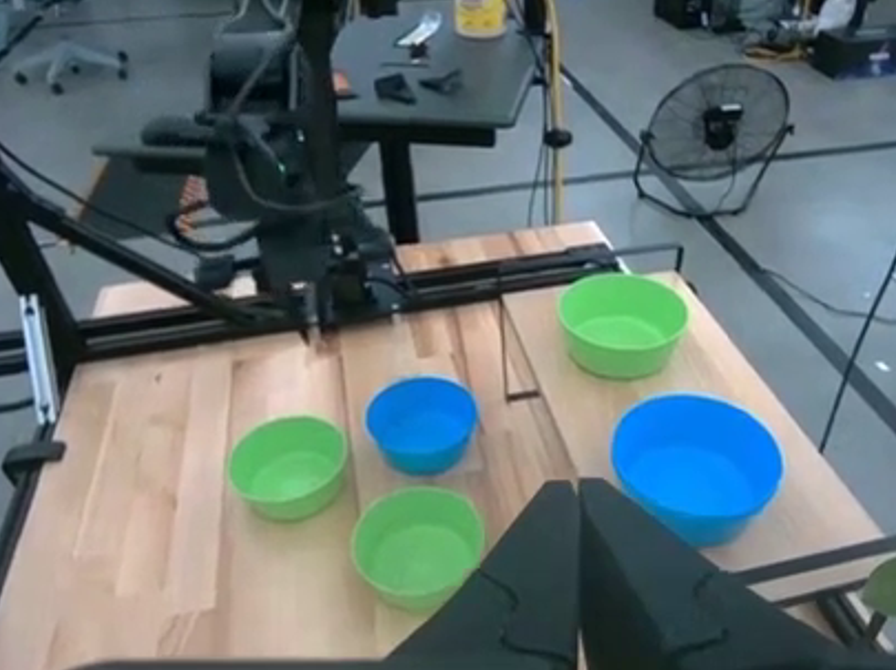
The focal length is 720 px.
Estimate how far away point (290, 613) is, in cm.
63.7
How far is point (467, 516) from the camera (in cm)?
68.2
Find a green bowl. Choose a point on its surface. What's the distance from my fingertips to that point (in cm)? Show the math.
Where the fingertips would meet: at (579, 509), depth ~ 10.9 cm
Green bowl: at (620, 312), depth ~ 70.1 cm
Forward = object depth - fingertip depth = 70.1 - 10.9 = 59.2 cm
Right of the fingertips ~ 9.7 cm
Down from the fingertips ~ -9.1 cm
Total distance = sqrt(forward**2 + right**2 + down**2) = sqrt(59.2**2 + 9.7**2 + (-9.1)**2) = 60.7 cm
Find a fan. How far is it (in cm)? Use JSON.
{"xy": [720, 127], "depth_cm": 282.2}
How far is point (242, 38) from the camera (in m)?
0.59
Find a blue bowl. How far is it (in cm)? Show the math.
Position in the image: (419, 419)
Edges: (368, 425), (474, 425)
Size in the image = 474 - 368 = 106 px
Physical size ~ 11.6 cm
Depth = focal length * physical size / size in the image = 720 * 11.6 / 106 = 78.8 cm
